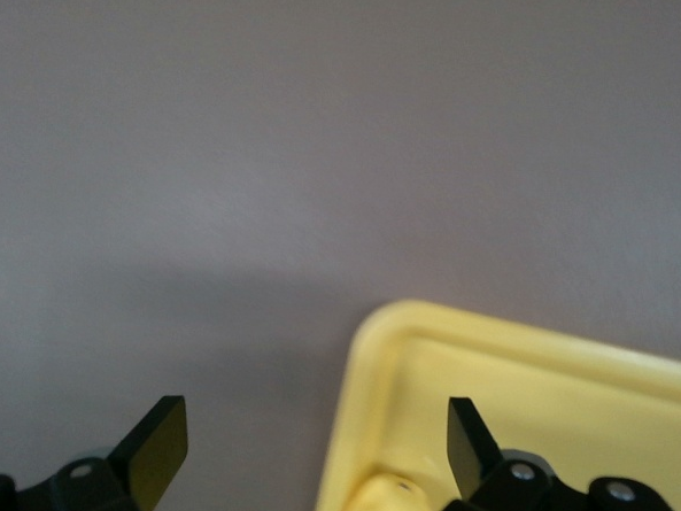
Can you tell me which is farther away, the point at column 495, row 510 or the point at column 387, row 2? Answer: The farther one is the point at column 387, row 2.
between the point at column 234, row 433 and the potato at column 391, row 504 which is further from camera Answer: I think the point at column 234, row 433.
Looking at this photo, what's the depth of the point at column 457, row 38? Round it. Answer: 11 inches from the camera.
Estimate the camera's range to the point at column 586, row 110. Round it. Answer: I'd say 10 inches.
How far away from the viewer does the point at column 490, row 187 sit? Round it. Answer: The point at column 490, row 187 sits about 11 inches away.
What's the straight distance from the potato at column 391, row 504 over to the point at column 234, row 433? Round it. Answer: Best guess: 5 inches.
